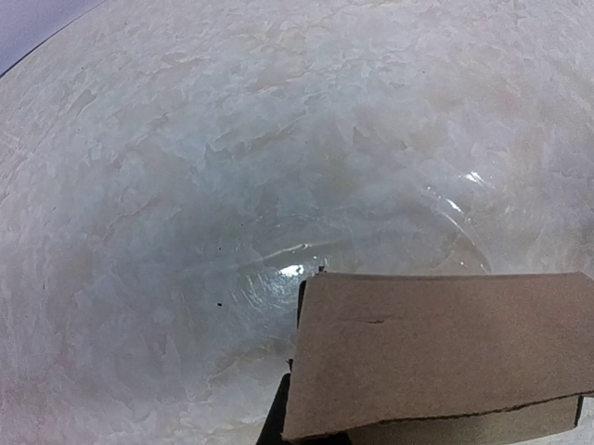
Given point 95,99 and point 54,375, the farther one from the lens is point 95,99.
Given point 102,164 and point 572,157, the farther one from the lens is point 102,164.
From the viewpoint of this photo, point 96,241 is 9.2 inches away.
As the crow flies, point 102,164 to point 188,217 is 4.3 inches.
